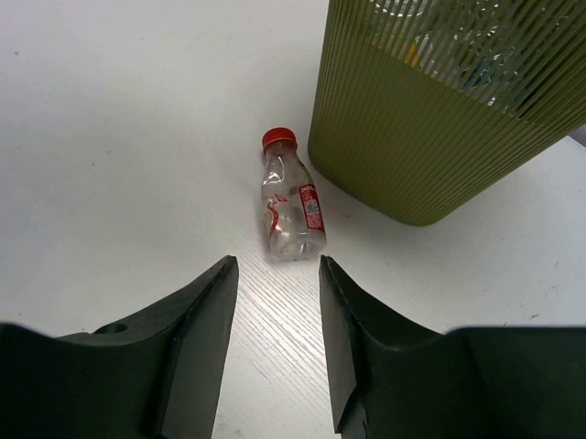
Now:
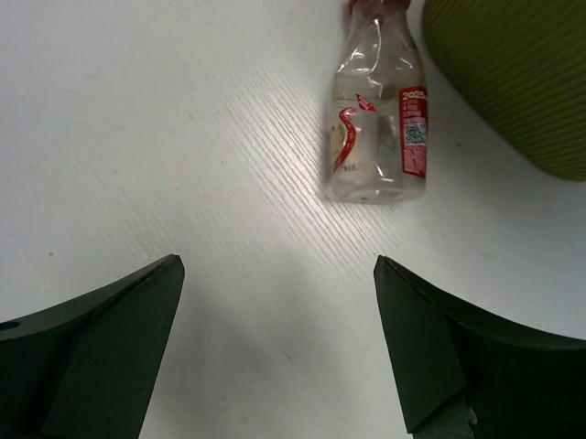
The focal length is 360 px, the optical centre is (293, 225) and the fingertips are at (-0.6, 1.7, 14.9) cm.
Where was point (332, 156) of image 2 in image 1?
[267, 230]
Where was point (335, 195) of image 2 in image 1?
[276, 257]
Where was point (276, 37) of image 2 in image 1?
[223, 174]
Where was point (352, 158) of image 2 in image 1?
[278, 227]
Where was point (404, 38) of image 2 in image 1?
[296, 163]
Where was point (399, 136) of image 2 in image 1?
[303, 211]
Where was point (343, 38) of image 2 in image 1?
[263, 168]
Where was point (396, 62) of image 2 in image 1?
[294, 174]
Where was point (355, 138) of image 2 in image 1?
[278, 216]
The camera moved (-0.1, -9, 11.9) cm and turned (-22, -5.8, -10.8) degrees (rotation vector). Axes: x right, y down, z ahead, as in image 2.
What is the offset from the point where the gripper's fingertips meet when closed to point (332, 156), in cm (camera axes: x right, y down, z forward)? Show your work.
Same point in image 1: (267, 230)
Lens distortion: small
Corrected for the turn = (267, 230) rotated by (22, 5.8, 10.8) degrees = (316, 84)
Parallax in y = 84 - 156 = -72 px
Pixels from centre = 84 - 225 = -141 px
Depth = (focal length * move down - pixels from centre * move ahead) / parallax = (360 * (-9) - (-141) * 11.9) / (-72) = (-3240 - (-1677.9)) / (-72) = -1562.1 / (-72) = 21.7 cm
Right of the camera = (x - centre x) * depth / focal length = (332 - 293) * 21.7 / 360 = 2.4 cm
Down from the camera = (y - centre y) * depth / focal length = (156 - 225) * 21.7 / 360 = -4.2 cm
Offset = (right, down, depth) - fingertips = (2.4, -4.2, 21.7) - (-0.6, 1.7, 14.9) = (3.0, -5.9, 6.8) cm
Between the fingers? no
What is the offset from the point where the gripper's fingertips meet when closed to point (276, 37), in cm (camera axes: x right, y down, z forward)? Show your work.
Same point in image 1: (223, 174)
Lens distortion: small, but the shift is too small to rely on once the turn is undone
Estimated depth ~ 25.1 cm
Right of the camera ~ -1.2 cm
Down from the camera ~ -13.3 cm
Offset = (right, down, depth) - fingertips = (-1.2, -13.3, 25.1) - (-0.6, 1.7, 14.9) = (-0.6, -15.0, 10.2) cm
Between the fingers? no
